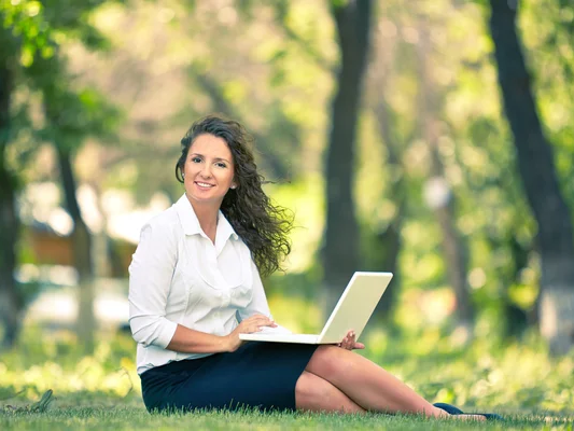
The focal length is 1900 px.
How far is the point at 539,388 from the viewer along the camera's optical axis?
1758 centimetres

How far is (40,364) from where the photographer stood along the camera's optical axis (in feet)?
72.0

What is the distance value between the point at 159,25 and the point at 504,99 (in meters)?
15.6

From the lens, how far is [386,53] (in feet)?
137

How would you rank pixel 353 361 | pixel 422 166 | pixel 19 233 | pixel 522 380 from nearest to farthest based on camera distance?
pixel 353 361 < pixel 522 380 < pixel 19 233 < pixel 422 166

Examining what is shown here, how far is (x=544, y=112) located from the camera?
34.2 meters

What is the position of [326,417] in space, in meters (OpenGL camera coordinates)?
(0.20, -1.03, -9.70)

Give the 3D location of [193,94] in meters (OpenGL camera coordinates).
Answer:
(-2.37, 3.07, -47.99)

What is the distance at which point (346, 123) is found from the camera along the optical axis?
31007mm

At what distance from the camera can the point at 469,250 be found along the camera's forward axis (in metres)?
47.8

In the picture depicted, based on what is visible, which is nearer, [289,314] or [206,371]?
[206,371]

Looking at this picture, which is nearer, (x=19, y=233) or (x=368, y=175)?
(x=19, y=233)

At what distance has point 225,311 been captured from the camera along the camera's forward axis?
34.9 ft

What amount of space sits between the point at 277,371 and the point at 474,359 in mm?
14817

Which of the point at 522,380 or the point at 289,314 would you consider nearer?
the point at 522,380

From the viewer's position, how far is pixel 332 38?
39739mm

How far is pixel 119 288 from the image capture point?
1982 inches

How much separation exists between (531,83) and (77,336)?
41.5 feet

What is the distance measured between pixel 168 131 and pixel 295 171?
8.38m

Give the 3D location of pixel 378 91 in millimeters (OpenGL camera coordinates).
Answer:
(2037, 2768, -42187)

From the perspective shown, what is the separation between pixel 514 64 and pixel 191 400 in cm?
1471

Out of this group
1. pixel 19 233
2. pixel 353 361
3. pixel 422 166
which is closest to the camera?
pixel 353 361

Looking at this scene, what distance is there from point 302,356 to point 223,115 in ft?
5.94
